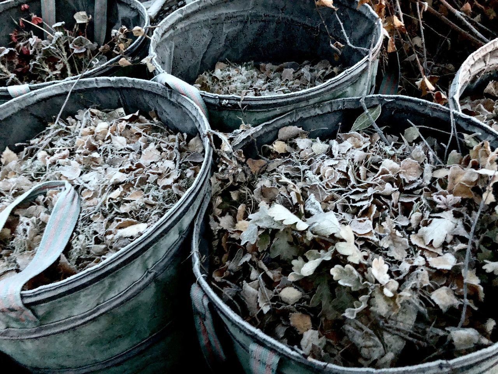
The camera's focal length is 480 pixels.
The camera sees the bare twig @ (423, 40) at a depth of 136.2 centimetres.
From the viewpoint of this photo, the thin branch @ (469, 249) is 78.2 centimetres away.
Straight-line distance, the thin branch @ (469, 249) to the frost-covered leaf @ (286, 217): 30.1 centimetres.
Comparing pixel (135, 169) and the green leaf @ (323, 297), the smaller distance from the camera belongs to the green leaf @ (323, 297).
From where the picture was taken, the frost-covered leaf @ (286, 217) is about 80.5 centimetres away.
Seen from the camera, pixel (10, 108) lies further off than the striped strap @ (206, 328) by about 24.3 centimetres.
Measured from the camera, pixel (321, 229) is 79.8 centimetres away.
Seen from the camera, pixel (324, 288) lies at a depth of 78.7 centimetres.
